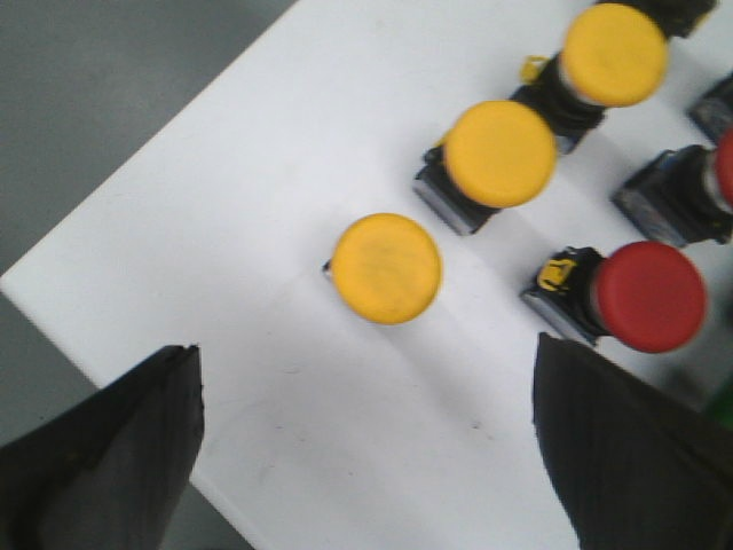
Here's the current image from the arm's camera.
What's the as-the-crow-flies distance from the spot at pixel (123, 61) to the spot at pixel (296, 94)?
A. 154.0 cm
B. 91.9 cm
C. 54.8 cm
B
Checking: how far is the spot at pixel (163, 510) from my camera right now?
A. 5.3 cm
B. 9.5 cm
B
the depth at the spot at pixel (9, 174)?
A. 100.9 cm
B. 179.4 cm
C. 318.9 cm
D. 56.8 cm
A
